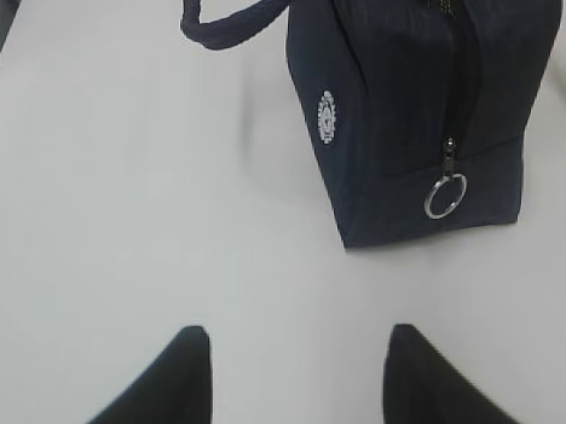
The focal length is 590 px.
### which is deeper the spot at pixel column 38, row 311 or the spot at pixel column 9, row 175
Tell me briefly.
The spot at pixel column 9, row 175 lies farther out.

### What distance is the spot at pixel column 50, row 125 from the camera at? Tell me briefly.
I'd estimate 42 centimeters.

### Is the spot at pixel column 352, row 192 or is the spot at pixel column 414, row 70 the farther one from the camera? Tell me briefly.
The spot at pixel column 352, row 192, it's more distant.

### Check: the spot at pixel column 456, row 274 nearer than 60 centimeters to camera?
Yep.

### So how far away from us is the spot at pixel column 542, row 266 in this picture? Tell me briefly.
That's 31 centimeters.

